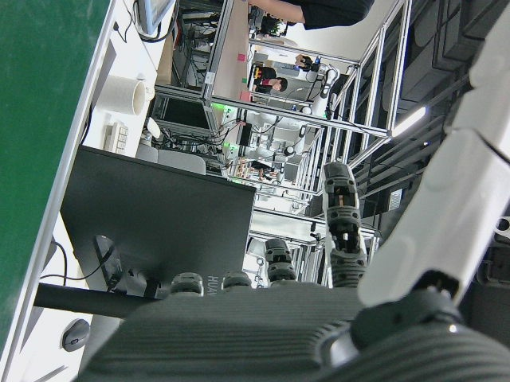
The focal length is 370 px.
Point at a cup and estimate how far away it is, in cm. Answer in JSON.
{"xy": [123, 95], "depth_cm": 84.8}
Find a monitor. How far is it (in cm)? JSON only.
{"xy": [167, 220], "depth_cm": 57.8}
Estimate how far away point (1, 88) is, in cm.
18.4
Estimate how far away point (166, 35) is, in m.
1.180
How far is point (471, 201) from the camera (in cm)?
9.0
